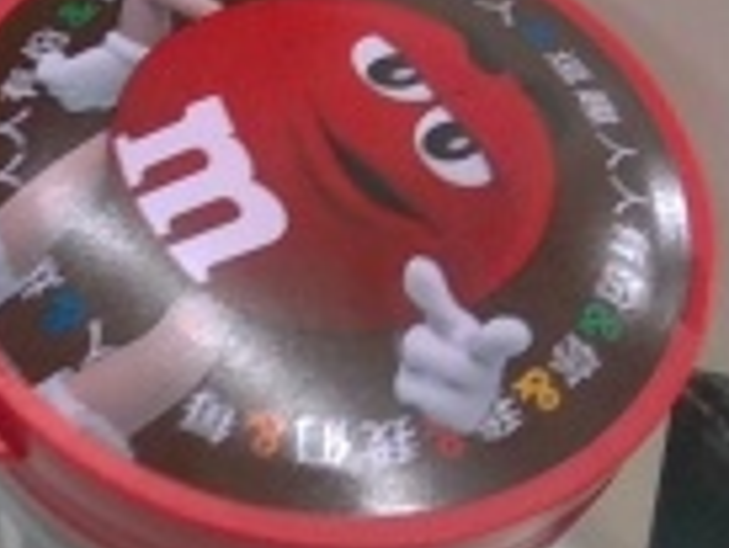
measured depth of the red-lidded candy tub at 305,327: 8.4 centimeters
the spot at pixel 194,417 camera distance: 8.0 centimeters
range to the spot at pixel 125,289: 8.3 centimeters
